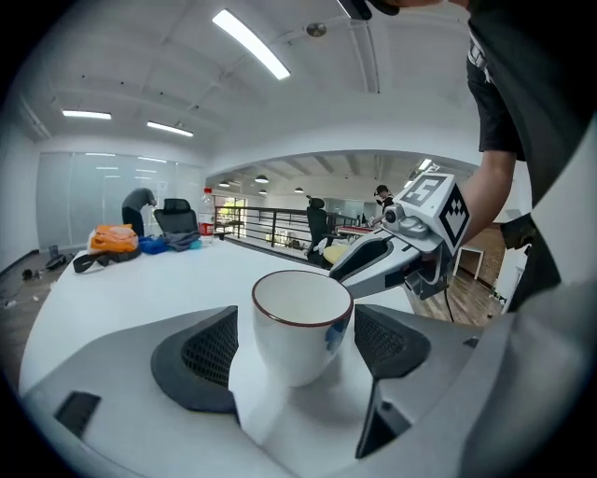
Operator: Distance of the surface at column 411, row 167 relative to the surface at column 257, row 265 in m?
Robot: approx. 5.71 m
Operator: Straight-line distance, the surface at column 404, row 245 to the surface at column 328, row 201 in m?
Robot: approx. 5.49 m
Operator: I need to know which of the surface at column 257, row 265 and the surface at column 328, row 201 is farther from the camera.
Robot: the surface at column 328, row 201
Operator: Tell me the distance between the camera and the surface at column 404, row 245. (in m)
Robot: approx. 0.15 m
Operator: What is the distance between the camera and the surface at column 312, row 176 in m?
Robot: approx. 5.22 m
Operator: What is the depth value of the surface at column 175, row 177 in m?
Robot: approx. 3.57 m
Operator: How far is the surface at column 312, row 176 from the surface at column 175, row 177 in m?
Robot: approx. 4.93 m
